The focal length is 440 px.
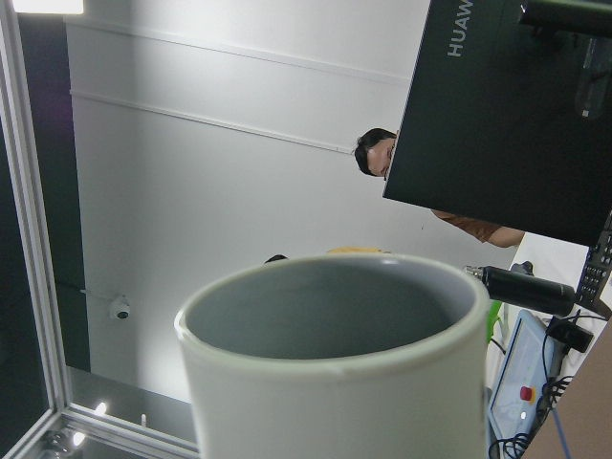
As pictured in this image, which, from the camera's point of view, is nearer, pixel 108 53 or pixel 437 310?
pixel 437 310

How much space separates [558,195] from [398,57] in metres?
1.877

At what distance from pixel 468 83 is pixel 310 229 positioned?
2.157m

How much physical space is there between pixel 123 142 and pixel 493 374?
245.5cm

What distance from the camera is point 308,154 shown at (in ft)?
8.490

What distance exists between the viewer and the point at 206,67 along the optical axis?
250.2 centimetres

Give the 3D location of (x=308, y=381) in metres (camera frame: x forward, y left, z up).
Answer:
(0.089, 0.000, -0.031)

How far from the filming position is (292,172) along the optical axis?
2.647 meters

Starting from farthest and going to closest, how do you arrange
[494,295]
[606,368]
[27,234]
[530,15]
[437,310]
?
[494,295]
[27,234]
[606,368]
[530,15]
[437,310]

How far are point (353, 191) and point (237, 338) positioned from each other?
2.509 meters

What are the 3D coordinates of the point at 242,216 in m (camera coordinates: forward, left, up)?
(2.819, 0.408, 0.072)

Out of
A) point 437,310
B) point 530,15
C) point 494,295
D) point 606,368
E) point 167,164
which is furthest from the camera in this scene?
point 167,164

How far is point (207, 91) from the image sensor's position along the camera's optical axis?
2.553 m

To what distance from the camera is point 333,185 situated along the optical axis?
8.629ft

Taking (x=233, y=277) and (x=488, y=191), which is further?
(x=488, y=191)

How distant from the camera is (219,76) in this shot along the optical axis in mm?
2510

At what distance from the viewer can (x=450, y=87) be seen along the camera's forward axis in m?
0.633

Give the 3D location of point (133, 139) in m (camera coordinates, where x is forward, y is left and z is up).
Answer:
(2.746, 1.076, 0.553)

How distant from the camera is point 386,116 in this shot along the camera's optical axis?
2.430m

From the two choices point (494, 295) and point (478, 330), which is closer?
point (478, 330)

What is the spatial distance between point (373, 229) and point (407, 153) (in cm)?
206.3

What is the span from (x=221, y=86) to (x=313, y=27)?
0.613 meters

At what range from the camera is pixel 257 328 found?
0.495ft
